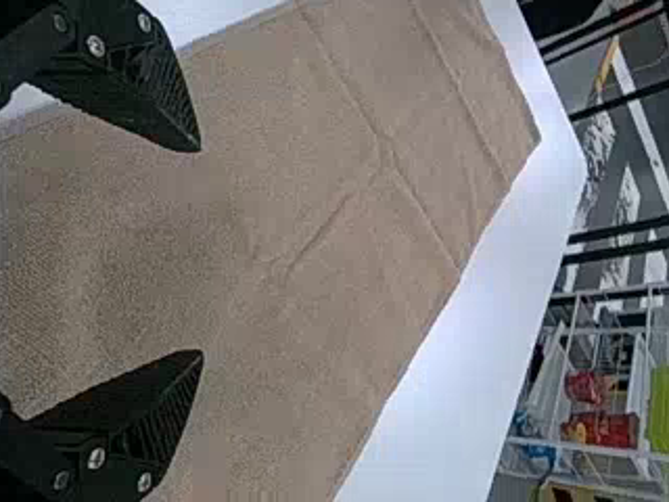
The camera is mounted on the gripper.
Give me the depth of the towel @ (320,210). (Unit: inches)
15.8 inches
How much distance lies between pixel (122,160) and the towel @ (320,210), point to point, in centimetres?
16.4 centimetres
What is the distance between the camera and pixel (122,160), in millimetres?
292 millimetres
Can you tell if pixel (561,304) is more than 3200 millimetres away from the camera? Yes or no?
no
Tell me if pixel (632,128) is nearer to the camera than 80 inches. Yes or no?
no
